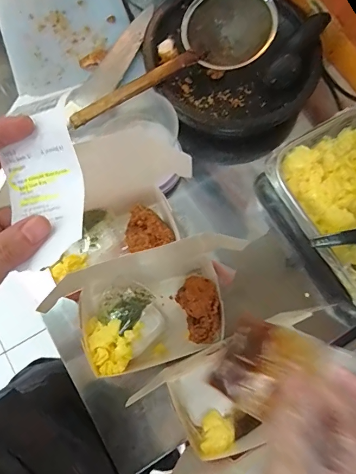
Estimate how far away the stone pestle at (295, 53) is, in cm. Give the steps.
Edges: (323, 13), (272, 89)
Physical size: about 15.0 cm
Apparent size = sqrt((323 - 272)^2 + (89 - 13)^2) = 92 px
Focal length: about 380 px
Depth = focal length * physical size / apparent size = 380 * 15.0 / 92 = 62.0 cm
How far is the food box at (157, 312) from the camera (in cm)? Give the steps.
Edges: (36, 310), (248, 244)
Physical size: about 31.7 cm
Apparent size = sqrt((248 - 36)^2 + (310 - 244)^2) = 222 px
Depth = focal length * physical size / apparent size = 380 * 31.7 / 222 = 54.3 cm
